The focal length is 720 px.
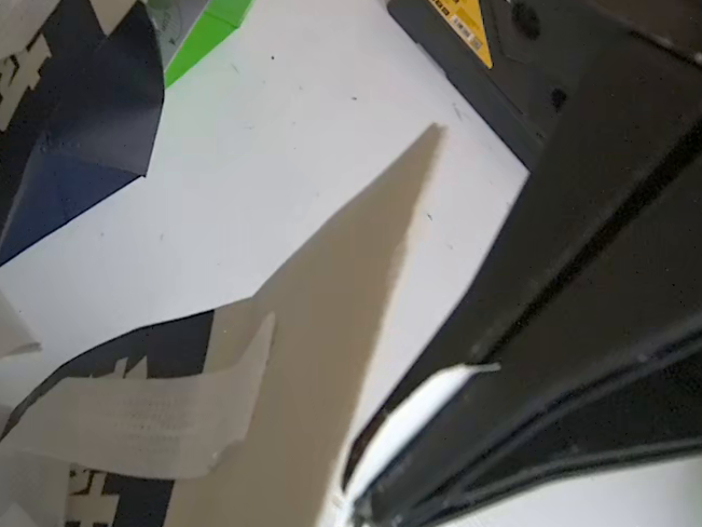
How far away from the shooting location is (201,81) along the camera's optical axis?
1.394 ft

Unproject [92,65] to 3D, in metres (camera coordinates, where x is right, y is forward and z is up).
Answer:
(-0.080, 0.210, 0.057)

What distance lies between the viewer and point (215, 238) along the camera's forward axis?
397mm

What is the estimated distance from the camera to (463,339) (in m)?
0.126

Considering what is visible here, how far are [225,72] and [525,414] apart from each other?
14.08 inches

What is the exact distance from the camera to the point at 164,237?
379 millimetres

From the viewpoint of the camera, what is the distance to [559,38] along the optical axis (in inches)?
5.77

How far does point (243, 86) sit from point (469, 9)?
0.204 m

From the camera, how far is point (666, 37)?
129 mm

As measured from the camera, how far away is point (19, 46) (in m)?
0.215

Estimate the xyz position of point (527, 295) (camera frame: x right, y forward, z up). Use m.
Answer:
(0.028, 0.125, -0.004)

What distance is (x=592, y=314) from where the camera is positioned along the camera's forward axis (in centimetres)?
12.2

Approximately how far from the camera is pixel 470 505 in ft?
0.459

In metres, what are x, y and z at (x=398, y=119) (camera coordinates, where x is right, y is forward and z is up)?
(0.029, 0.506, 0.095)

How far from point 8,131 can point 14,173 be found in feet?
0.056
